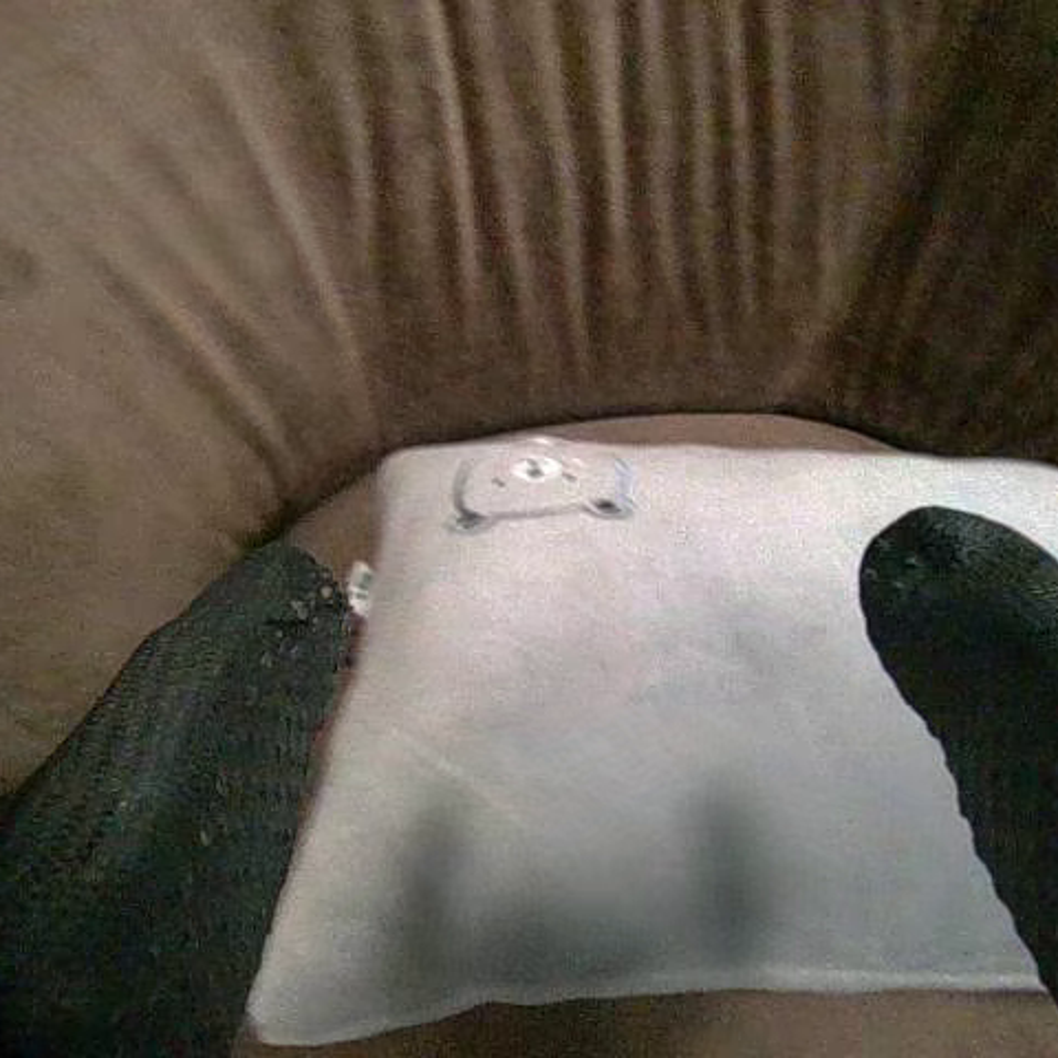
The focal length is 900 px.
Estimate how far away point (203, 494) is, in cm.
38.8
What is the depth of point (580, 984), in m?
0.262
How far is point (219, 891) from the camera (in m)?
0.069
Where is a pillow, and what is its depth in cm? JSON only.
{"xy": [635, 765], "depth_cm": 26.6}
